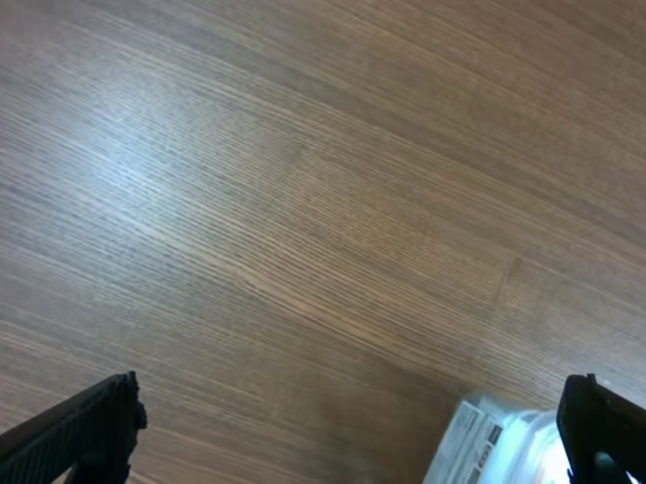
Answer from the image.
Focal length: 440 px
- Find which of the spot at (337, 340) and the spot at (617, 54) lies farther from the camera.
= spot at (617, 54)
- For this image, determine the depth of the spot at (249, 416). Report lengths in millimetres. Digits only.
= 270
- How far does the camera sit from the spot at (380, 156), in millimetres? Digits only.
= 297
